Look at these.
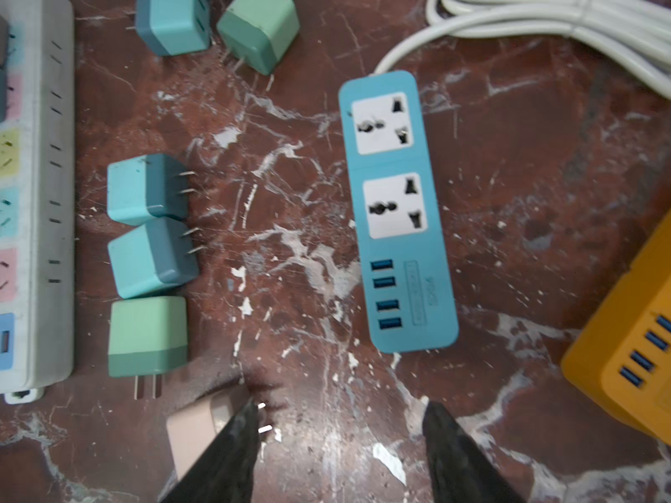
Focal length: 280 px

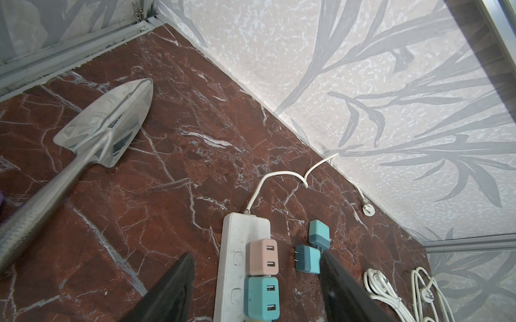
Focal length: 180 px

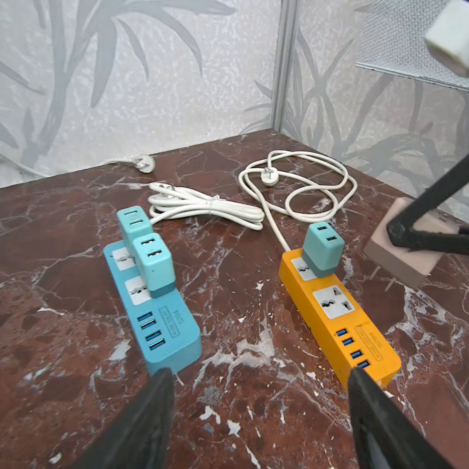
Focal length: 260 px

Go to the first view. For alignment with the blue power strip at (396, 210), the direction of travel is right.
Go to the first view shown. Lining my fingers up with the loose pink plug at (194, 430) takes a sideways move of 9 cm to the left.
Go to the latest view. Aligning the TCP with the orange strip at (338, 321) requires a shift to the right.
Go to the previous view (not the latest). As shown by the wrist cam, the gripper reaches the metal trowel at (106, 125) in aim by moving up.
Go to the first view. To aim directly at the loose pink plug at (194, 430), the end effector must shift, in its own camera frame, down.
